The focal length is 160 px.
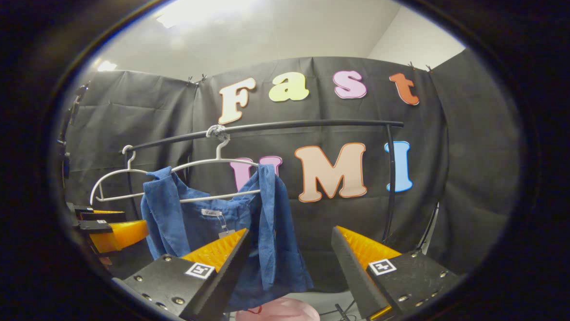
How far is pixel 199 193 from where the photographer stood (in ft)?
1.01

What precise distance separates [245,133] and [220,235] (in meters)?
0.65

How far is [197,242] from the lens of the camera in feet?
0.82

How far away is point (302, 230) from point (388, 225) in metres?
0.51

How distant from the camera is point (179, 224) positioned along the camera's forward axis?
0.21 metres

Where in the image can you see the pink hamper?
(278,315)

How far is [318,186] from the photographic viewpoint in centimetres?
73.9

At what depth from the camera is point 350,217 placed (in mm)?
701

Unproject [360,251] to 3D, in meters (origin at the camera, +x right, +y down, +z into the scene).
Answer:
(0.055, 0.075, 0.085)

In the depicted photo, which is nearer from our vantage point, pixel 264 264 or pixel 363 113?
pixel 264 264

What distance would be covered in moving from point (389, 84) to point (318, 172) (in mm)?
777

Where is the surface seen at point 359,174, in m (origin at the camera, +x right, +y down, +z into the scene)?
(0.365, 0.077, 0.697)

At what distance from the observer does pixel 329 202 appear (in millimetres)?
730

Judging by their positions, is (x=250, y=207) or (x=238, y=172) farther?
(x=238, y=172)

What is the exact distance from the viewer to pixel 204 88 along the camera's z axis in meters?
0.96

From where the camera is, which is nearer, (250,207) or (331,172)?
(250,207)

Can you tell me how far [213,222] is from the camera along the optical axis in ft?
0.97

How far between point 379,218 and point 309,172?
1.592ft

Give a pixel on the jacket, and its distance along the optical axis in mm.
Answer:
(231, 222), 324 mm
